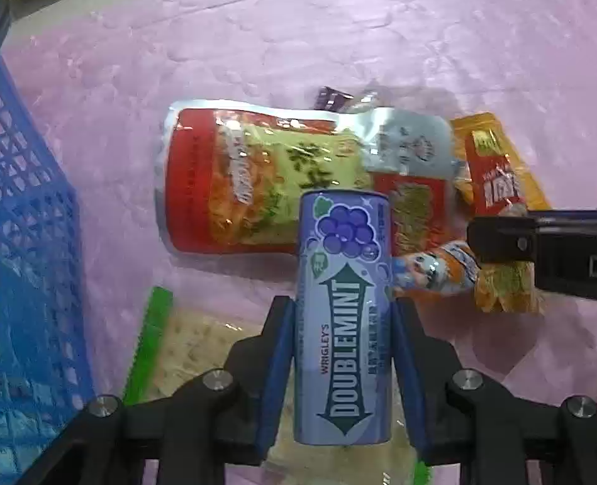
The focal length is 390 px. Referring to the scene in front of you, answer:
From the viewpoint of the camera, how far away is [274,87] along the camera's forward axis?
0.228 meters

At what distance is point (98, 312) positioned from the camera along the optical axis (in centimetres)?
17.4

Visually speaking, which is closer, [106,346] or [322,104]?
[106,346]

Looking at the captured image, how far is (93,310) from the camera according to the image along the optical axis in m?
0.175

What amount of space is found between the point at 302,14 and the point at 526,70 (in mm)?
180

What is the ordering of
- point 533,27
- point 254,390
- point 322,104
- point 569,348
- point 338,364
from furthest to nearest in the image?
point 533,27 > point 322,104 > point 569,348 > point 338,364 > point 254,390

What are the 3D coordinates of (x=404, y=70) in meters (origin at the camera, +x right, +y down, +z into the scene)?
(0.069, -0.115, 0.233)

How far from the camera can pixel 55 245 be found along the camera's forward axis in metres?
0.159

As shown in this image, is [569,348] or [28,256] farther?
[569,348]

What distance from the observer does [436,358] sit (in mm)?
84

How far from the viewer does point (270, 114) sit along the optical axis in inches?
6.76

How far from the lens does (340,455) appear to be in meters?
0.125

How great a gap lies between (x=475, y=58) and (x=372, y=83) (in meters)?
0.090

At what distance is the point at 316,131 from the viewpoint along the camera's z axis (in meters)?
0.166

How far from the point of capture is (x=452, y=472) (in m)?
0.141

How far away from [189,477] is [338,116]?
158 mm

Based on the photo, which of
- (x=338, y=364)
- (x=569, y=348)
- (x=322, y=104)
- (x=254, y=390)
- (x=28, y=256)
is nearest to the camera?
(x=254, y=390)

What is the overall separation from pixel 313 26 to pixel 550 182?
0.652ft

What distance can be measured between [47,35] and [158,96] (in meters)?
0.182

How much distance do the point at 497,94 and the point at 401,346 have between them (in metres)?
0.214

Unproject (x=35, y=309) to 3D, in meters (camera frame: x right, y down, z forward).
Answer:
(-0.103, 0.028, 0.124)

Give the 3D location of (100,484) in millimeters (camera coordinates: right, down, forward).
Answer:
(-35, 42, 51)

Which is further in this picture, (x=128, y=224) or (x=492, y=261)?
(x=128, y=224)
